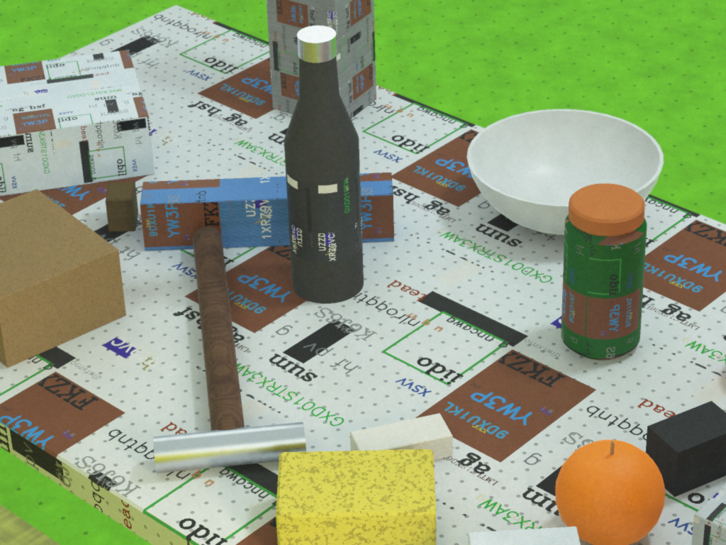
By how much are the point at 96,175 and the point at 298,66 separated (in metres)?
0.223

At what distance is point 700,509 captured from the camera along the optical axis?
4.266 feet

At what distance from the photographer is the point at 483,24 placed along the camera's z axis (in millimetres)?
3934

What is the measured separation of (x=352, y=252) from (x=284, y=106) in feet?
1.092

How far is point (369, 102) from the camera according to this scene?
6.154 ft

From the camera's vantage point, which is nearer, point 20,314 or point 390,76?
point 20,314

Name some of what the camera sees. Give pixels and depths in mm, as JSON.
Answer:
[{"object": "box", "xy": [407, 436], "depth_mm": 1406}, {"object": "jar", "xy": [603, 271], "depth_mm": 1460}]

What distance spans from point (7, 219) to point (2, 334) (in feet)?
0.407

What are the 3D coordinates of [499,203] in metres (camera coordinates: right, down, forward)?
(0.116, -0.059, 1.634)

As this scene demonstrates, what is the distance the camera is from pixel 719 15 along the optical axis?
393.9 centimetres

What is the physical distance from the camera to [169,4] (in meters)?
4.056

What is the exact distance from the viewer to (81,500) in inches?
106.40

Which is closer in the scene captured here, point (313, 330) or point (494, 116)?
point (313, 330)

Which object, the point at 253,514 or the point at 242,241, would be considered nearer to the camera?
the point at 253,514

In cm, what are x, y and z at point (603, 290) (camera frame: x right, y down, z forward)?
(18.4, 1.4, 147.0)

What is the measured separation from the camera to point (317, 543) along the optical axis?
131.8 cm

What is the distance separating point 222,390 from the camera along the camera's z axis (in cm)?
145.1

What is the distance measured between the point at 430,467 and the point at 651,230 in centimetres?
42.2
